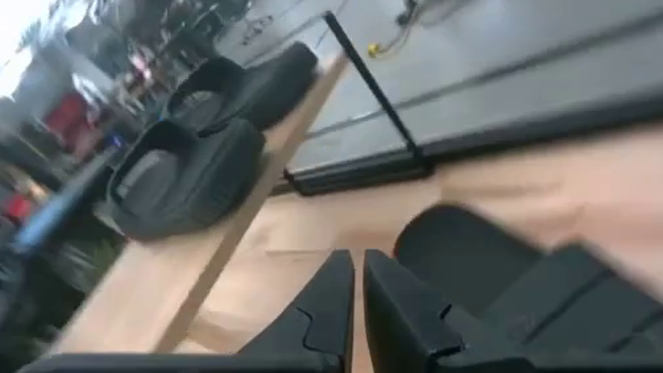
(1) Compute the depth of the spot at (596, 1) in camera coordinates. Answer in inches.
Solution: 81.0 in
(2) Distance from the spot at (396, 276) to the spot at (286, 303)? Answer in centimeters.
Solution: 37.3 cm
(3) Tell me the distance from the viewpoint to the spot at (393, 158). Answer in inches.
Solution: 17.9 in
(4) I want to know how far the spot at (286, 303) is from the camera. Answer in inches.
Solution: 17.3 in
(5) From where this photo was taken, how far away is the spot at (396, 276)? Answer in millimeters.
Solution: 87 mm
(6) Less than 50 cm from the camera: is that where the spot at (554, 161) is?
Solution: yes
